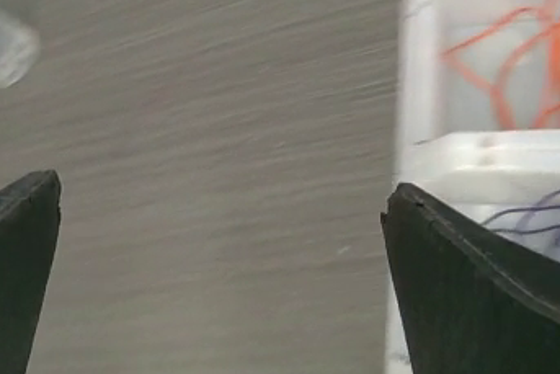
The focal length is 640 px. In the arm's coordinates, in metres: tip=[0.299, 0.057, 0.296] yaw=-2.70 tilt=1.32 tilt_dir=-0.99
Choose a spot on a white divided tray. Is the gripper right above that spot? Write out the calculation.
White divided tray: pixel (484, 167)
Going straight down, the gripper lands at: (446, 313)
Offset right in the picture ≈ 0.040 m
Offset up in the picture ≈ 0.063 m
Picture right, in the arm's axes = (cos(yaw), sin(yaw)) = (cos(-2.70), sin(-2.70)) = (-0.904, -0.427)
Picture up, in the arm's axes = (-sin(yaw), cos(yaw)) = (0.427, -0.904)
Move = offset right × picture right + offset up × picture up = 0.040 × (-0.904, -0.427) + 0.063 × (0.427, -0.904) = (-0.009, -0.074) m
New position = tip + move = (0.299, 0.057) + (-0.009, -0.074) = (0.290, -0.017) m
Length of the move = √((-0.009)² + (-0.074)²) = 0.075 m
Lined up (within 0.02 m)? 0.075 ≥ 0.02, so no
